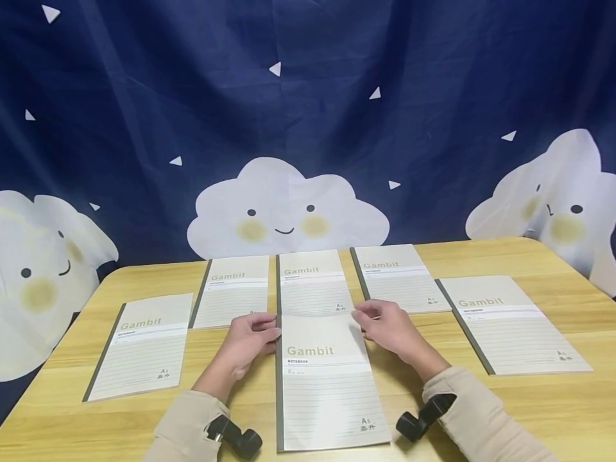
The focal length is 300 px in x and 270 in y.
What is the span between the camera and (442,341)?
1.642 ft

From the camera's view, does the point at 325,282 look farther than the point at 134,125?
Yes

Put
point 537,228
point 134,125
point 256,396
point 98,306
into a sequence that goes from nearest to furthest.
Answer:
point 256,396, point 134,125, point 98,306, point 537,228

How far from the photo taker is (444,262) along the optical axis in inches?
25.65

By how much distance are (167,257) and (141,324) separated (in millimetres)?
200

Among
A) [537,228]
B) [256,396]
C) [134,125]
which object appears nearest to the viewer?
[256,396]

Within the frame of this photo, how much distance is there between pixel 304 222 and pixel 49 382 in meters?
0.545

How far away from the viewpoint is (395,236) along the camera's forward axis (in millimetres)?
708

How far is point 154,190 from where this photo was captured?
0.596 meters

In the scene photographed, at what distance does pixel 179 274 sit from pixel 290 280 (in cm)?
25.6

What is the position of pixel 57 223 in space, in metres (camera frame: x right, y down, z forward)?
(-0.505, -0.018, 0.577)

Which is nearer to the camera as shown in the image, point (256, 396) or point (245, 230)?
point (256, 396)

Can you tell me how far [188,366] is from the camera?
478 millimetres

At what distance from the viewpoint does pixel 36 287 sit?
49.6 cm

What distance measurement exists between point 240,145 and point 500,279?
1.886 feet

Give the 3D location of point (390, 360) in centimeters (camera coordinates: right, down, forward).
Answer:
(12.7, 22.6, 47.9)

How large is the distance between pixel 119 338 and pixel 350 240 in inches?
20.10

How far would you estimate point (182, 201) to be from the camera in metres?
0.623

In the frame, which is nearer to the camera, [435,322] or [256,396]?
[256,396]

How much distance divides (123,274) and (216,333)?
325 mm

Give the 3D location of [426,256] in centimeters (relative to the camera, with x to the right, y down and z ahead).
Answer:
(25.6, 6.2, 67.2)

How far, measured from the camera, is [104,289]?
25.07 inches

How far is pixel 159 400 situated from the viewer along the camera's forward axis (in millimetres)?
433
